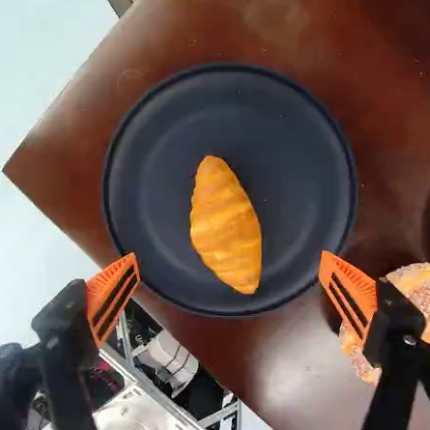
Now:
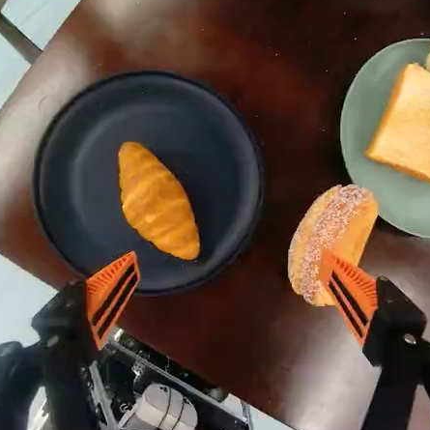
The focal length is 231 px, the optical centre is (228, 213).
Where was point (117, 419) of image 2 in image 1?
[132, 347]
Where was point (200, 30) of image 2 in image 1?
[332, 16]
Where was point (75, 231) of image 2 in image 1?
[137, 232]
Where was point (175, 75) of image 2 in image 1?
[285, 81]
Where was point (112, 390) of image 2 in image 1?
[131, 323]
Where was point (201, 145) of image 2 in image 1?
[290, 172]
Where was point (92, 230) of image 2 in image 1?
[153, 234]
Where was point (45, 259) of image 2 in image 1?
[105, 249]
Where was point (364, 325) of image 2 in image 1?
on the gripper
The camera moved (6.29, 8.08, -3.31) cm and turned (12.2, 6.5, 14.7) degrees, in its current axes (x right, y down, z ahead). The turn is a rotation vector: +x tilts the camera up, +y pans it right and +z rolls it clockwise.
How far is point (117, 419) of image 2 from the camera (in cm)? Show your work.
In image 1: (132, 347)
Lens distortion: too large to triangulate
Estimated depth ~ 60.5 cm
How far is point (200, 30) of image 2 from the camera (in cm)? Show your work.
In image 1: (332, 16)
Lens distortion: small
With the camera's turn undone = (332, 16) rotated by (-12.2, -6.5, -14.7) degrees = (252, 80)
Shift in x = 252 - 200 = 52 px
Pixels from centre = 252 - 228 = 24 px
Depth = (focal length * move right - pixels from centre * move ahead) / shift = (231 * 6.29 - 24 * (-3.31)) / 52 = (1452.99 - (-79.44)) / 52 = 1532.43 / 52 = 29.5 cm
